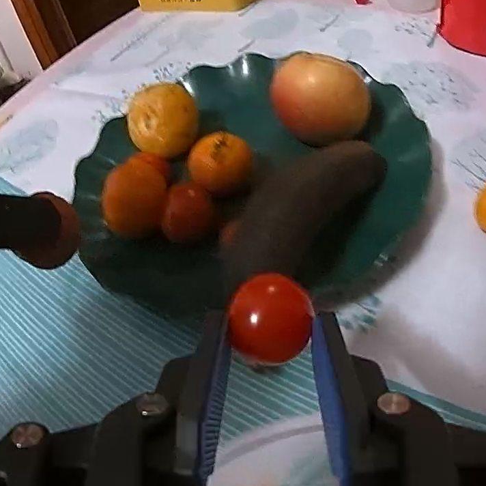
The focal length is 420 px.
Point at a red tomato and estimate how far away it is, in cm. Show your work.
Location: (269, 317)
Edge pixels: (260, 363), (278, 274)
Size in pixels = √((278 - 260)² + (363 - 274)²) = 91 px
Actual size ≈ 2.8 cm
Depth = focal length × actual size / size in pixels = 420 × 2.8 / 91 = 12.9 cm
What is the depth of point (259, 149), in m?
0.296
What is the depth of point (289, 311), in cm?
12.1
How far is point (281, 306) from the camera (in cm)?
12.1
